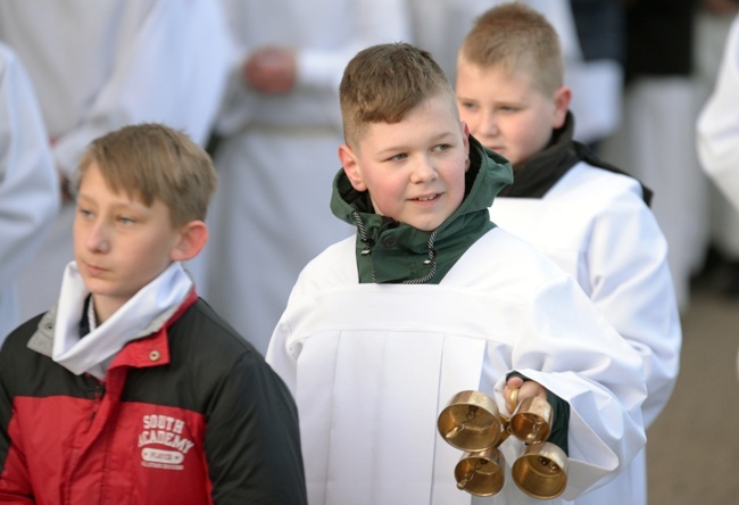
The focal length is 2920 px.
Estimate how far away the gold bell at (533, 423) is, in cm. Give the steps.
Edges: (530, 397), (530, 443)
True size ~ 8.5 cm
Size in pixels = 443 - 397 = 46 px
Distance = focal length * true size / size in pixels = 2920 * 8.5 / 46 = 539.6 cm
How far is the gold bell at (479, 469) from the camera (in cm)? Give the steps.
Edges: (454, 472), (504, 472)
True size ~ 9.8 cm
Size in pixels = 504 - 454 = 50 px
Distance = focal length * true size / size in pixels = 2920 * 9.8 / 50 = 572.3 cm
